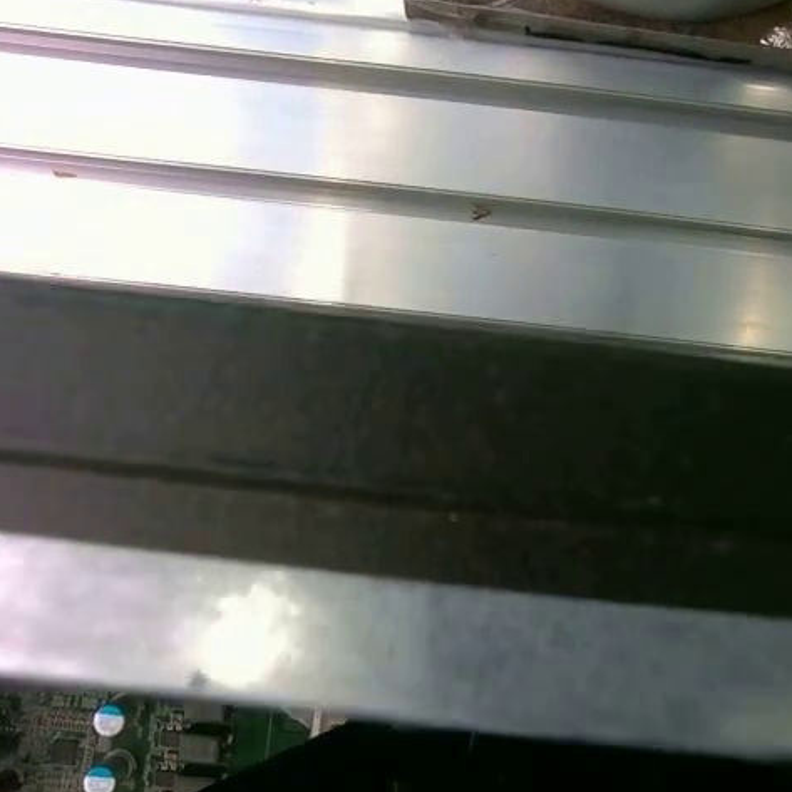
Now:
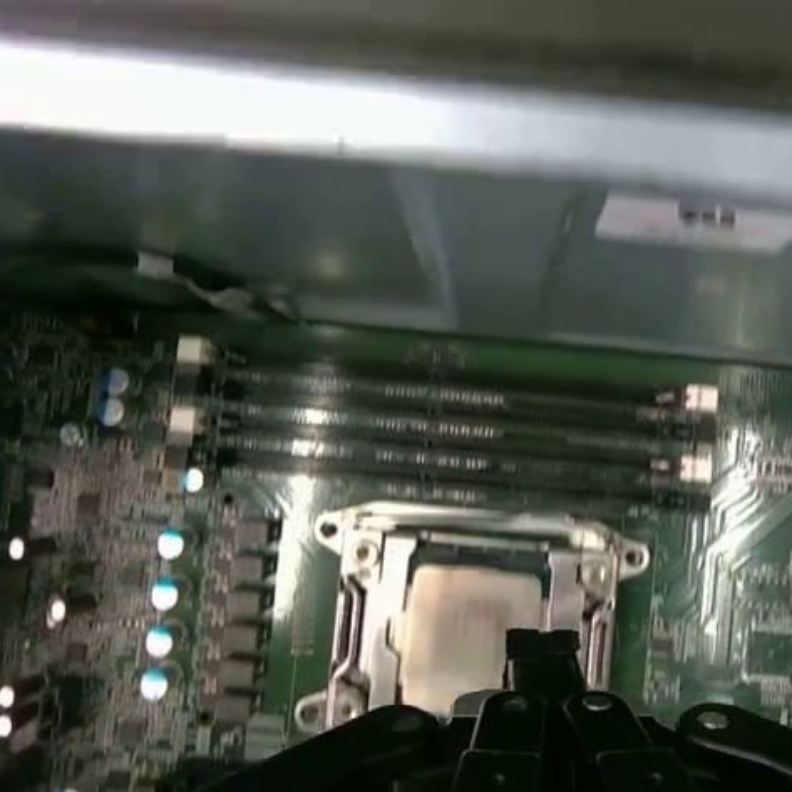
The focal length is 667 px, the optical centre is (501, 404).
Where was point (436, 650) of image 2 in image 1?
out of view
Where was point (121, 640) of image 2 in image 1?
out of view
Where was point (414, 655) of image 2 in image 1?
out of view
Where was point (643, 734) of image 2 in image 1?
on the gripper
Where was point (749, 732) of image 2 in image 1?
on the gripper
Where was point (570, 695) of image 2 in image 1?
out of view
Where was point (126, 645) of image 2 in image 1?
out of view
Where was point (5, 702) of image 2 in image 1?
out of view
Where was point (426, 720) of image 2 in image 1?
on the gripper
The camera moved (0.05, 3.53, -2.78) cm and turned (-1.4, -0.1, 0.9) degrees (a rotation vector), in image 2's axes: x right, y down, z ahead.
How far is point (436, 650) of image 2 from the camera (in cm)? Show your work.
In image 1: out of view, so can't triangulate
Estimated depth ≈ 19.4 cm
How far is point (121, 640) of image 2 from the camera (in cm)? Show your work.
In image 1: out of view, so can't triangulate
Estimated depth ≈ 20.0 cm
